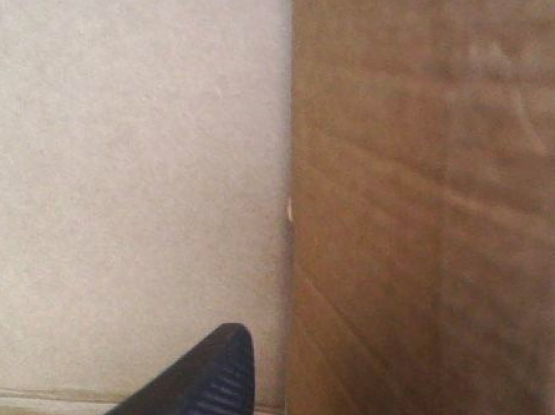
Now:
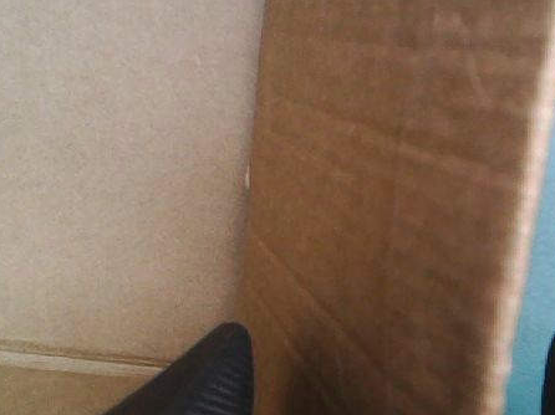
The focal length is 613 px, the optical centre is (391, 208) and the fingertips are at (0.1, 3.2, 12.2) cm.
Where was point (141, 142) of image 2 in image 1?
[169, 181]
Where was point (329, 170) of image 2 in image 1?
[370, 212]
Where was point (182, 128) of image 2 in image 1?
[210, 163]
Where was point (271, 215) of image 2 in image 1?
[317, 253]
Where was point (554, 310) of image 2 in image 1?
out of view
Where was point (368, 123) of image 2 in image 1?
[407, 164]
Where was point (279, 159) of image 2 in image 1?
[319, 195]
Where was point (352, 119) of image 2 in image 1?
[390, 159]
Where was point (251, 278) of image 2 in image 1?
[302, 317]
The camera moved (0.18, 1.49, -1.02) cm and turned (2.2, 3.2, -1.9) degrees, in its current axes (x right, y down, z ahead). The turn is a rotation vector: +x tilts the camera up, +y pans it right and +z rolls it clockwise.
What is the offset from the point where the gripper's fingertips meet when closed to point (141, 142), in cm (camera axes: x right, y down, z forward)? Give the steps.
In image 1: (169, 181)
Lens distortion: small
Corrected for the turn = (169, 181) rotated by (-2.2, -3.2, 1.9) degrees = (130, 196)
Disparity in y = 196 − 142 = 54 px
Pixels from centre = 196 − 208 = -12 px
Depth = (focal length × move down − pixels from centre × move ahead) / disparity = (613 × 1.49 − (-12) × (-1.02)) / 54 = (913.37 − 12.24) / 54 = 901.13 / 54 = 16.7 cm
Right of the camera = (x − centre x) × depth / focal length = (141 − 391) × 16.7 / 613 = -6.8 cm
Down from the camera = (y − centre y) × depth / focal length = (142 − 208) × 16.7 / 613 = -1.8 cm
From the fingertips = (right, down, depth) − fingertips = (-6.8, -1.8, 16.7) − (0.1, 3.2, 12.2) = (-6.9, -5.0, 4.5) cm
Between the fingers? no
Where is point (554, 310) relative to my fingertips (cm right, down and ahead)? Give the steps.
In image 1: out of view, so can't triangulate
Estimated depth ≈ 18.0 cm
Right of the camera = (x − centre x) × depth / focal length = (554 − 391) × 18.0 / 613 = 4.8 cm
Down from the camera = (y − centre y) × depth / focal length = (310 − 208) × 18.0 / 613 = 3.0 cm
From the fingertips = (right, down, depth) − fingertips = (4.8, 3.0, 18.0) − (0.1, 3.2, 12.2) = (4.7, -0.2, 5.8) cm
Between the fingers? no
